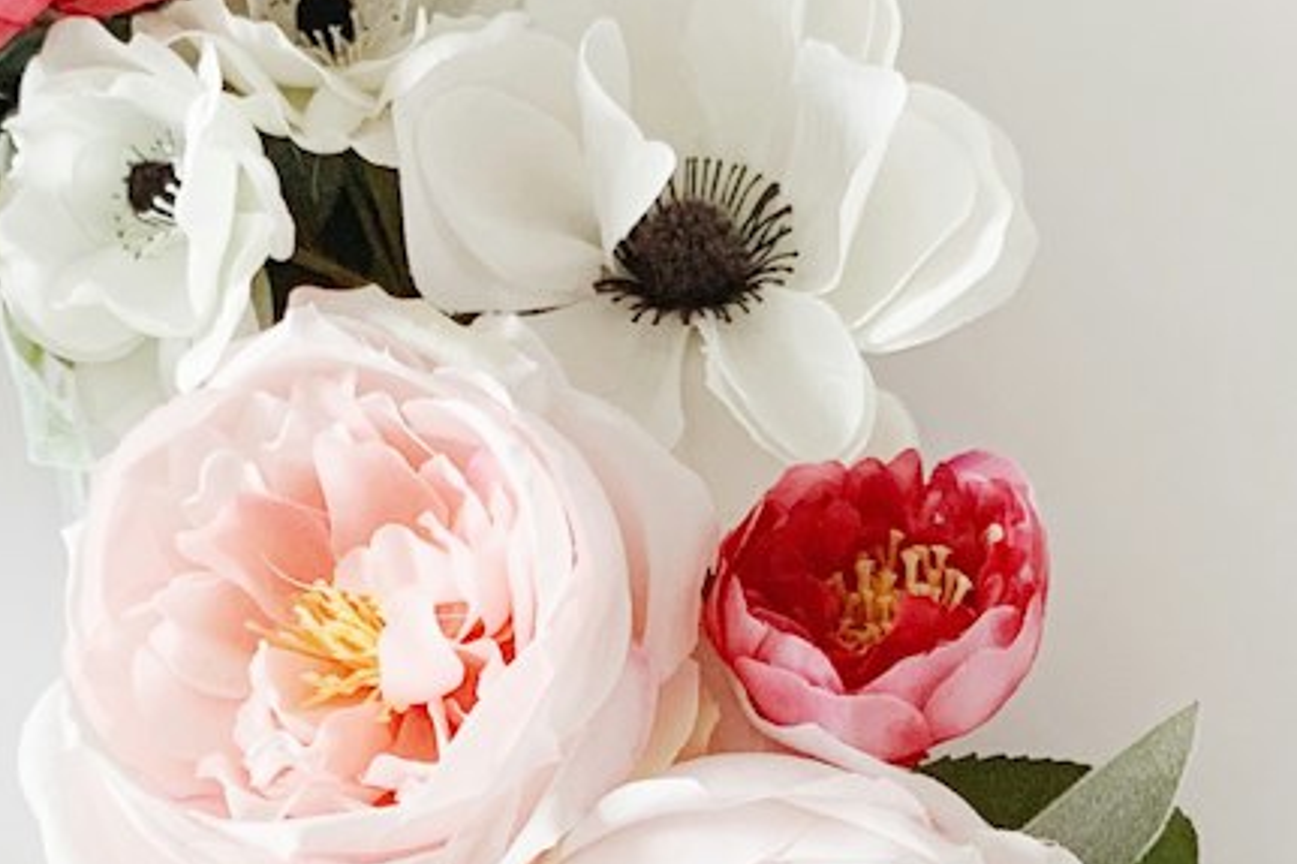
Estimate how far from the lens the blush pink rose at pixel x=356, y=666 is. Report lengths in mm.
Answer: 687 mm
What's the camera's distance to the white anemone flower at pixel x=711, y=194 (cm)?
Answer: 74.4 cm
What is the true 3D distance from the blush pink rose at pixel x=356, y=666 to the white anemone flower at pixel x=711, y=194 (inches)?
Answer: 3.9 in
